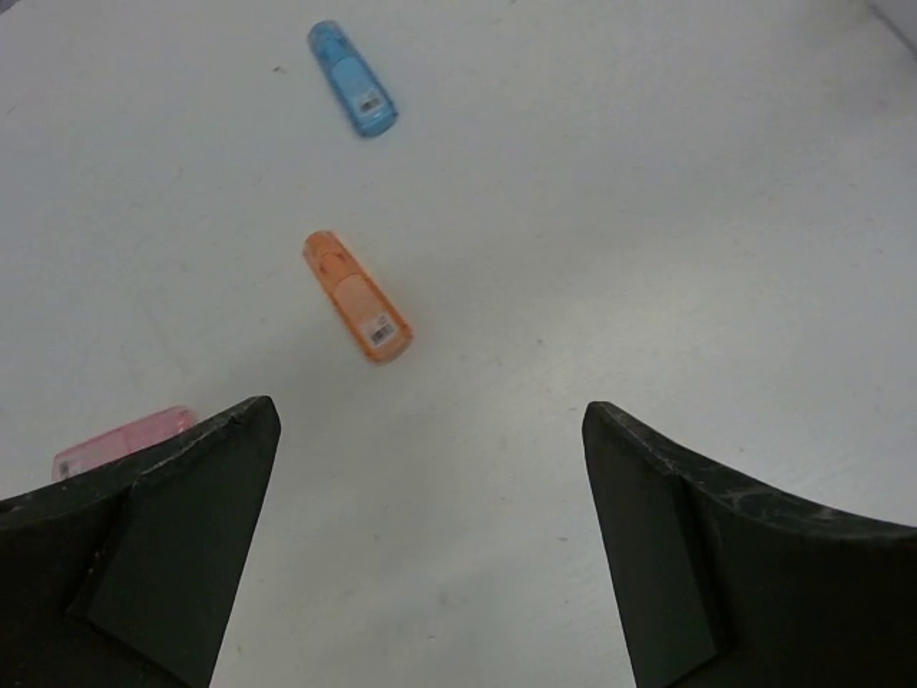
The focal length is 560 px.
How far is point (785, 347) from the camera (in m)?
0.277
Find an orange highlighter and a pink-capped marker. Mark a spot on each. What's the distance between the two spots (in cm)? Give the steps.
Orange highlighter: at (377, 326), depth ~ 29.8 cm
Pink-capped marker: at (161, 426), depth ~ 31.0 cm
Offset across the image ~ 13.4 cm
Depth offset = 31.0 - 29.8 = 1.2 cm
Total distance = sqrt(offset across the image**2 + depth offset**2) = sqrt(13.4**2 + 1.2**2) = 13.5 cm
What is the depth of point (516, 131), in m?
0.323
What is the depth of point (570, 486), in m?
0.280
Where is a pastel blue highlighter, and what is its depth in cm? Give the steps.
Location: (370, 111)
Opposite edges: (333, 87), (369, 67)
Span in pixels = sqrt((369 - 333)**2 + (87 - 67)**2) = 41 px
True span ~ 2.5 cm
Depth = focal length * true span / span in pixels = 560 * 2.5 / 41 = 34.1 cm
